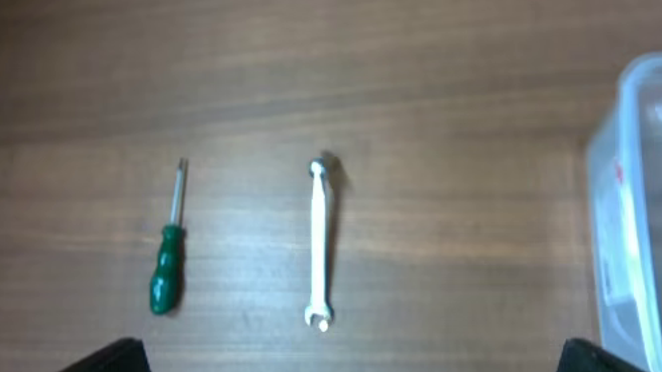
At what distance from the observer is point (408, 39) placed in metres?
0.388

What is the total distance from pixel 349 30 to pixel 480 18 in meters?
0.117

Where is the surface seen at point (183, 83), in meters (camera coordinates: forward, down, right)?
(0.431, -0.098, -0.141)

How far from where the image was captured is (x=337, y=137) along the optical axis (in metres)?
0.375

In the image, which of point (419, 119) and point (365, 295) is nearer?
point (365, 295)

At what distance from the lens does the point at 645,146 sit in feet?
1.028

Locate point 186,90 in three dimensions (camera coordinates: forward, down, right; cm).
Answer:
(42.7, -9.1, -13.7)

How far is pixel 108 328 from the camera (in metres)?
0.370

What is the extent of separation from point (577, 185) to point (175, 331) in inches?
13.25

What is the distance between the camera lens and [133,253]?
1.269ft

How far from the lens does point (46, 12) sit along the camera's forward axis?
0.504 metres

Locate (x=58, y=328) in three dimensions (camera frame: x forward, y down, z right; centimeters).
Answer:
(38.1, 12.3, -23.5)

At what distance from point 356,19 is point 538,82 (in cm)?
17.1

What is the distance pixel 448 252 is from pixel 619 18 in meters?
0.243

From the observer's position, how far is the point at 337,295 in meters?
0.334

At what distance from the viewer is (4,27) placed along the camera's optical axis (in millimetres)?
512

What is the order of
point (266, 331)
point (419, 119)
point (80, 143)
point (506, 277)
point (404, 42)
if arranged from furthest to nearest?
point (80, 143)
point (404, 42)
point (419, 119)
point (266, 331)
point (506, 277)

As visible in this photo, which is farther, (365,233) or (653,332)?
(365,233)

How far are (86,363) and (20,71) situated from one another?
52.0 centimetres

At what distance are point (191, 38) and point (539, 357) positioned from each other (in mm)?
419

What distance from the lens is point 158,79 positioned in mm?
439

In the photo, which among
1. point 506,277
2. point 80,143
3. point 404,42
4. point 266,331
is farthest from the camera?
point 80,143

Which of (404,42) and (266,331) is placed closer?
(266,331)
